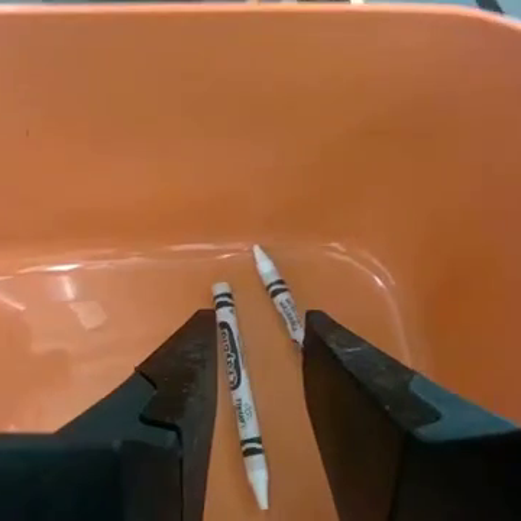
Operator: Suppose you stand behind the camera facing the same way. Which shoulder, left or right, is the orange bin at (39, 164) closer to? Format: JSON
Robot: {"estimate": "left"}
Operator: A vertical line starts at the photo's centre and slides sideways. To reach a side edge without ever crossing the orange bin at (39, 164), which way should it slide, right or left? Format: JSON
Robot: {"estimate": "right"}
